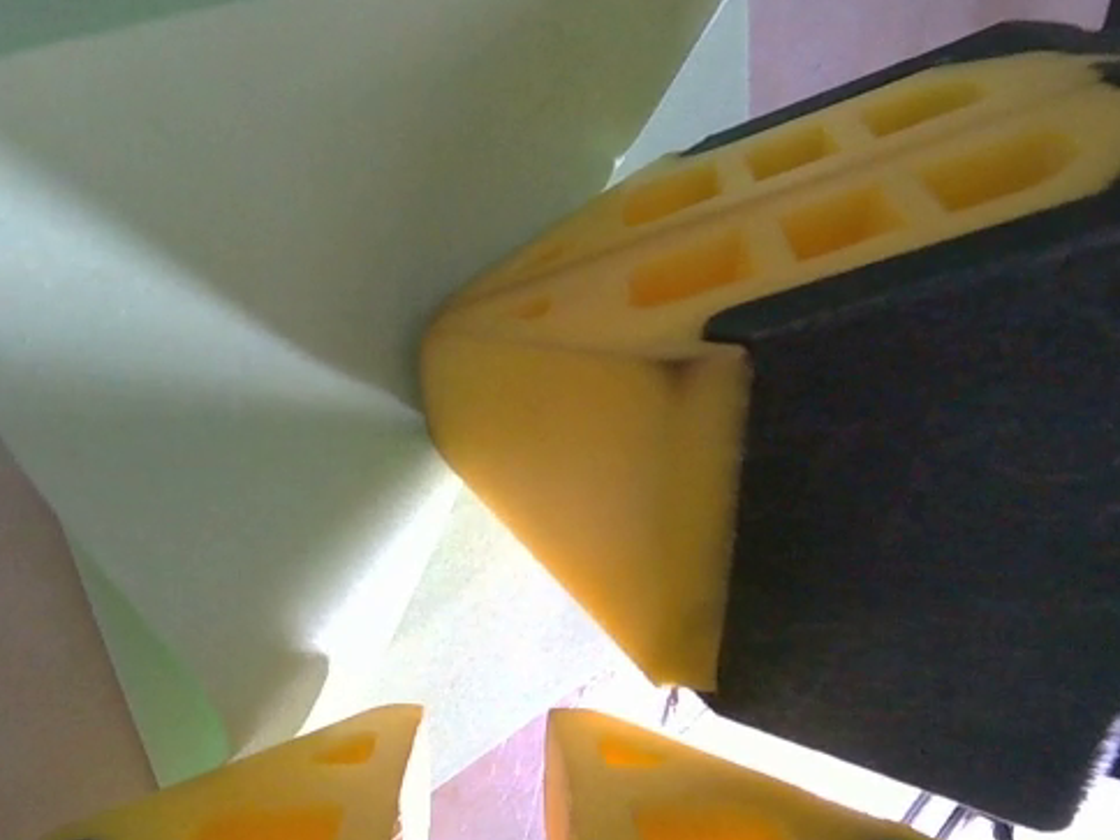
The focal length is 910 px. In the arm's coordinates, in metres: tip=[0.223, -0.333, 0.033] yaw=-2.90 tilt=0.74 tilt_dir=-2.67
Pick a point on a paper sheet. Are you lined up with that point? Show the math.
Paper sheet: pixel (179, 237)
Where the gripper would land if it went straight down: (386, 678)
Offset right in the picture ~ -0.021 m
Offset up in the picture ~ 0.053 m
Picture right, in the arm's axes = (cos(yaw), sin(yaw)) = (cos(-2.90), sin(-2.90)) = (-0.971, -0.239)
Picture up, in the arm's axes = (-sin(yaw), cos(yaw)) = (0.239, -0.971)
Move = offset right * picture right + offset up * picture up = -0.021 * (-0.971, -0.239) + 0.053 * (0.239, -0.971) = (0.033, -0.046) m
New position = tip + move = (0.223, -0.333) + (0.033, -0.046) = (0.256, -0.379) m
Distance to move = sqrt(0.033**2 + (-0.046)**2) = 0.057 m
Lined up (within 0.02 m)? 0.057 >= 0.02, so no
